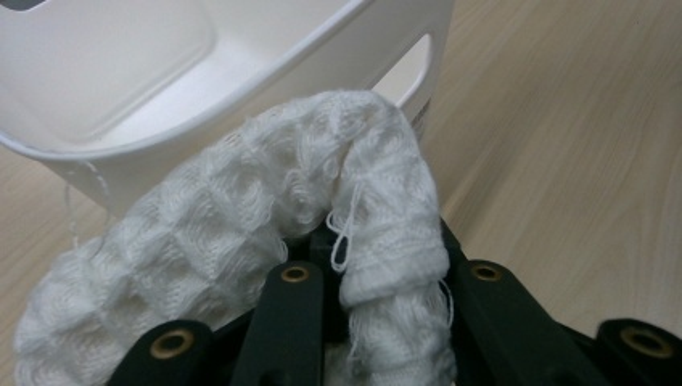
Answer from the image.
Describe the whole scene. A dark gripper with brass-colored rings at its joints holds a folded, textured white cloth with a few loose threads. Behind the cloth is a white plastic bin with a cut-out handle. Everything is above or on a light wood-grain surface.
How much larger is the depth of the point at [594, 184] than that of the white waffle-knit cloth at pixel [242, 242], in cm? About 14 cm.
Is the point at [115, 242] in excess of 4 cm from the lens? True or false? True.
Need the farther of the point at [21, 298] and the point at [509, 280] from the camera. The point at [21, 298].
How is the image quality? Slightly soft and grainy, with dim, even lighting
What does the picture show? A black gripper is grasping a textured white cloth near a white plastic bin on a light wood-grain surface.
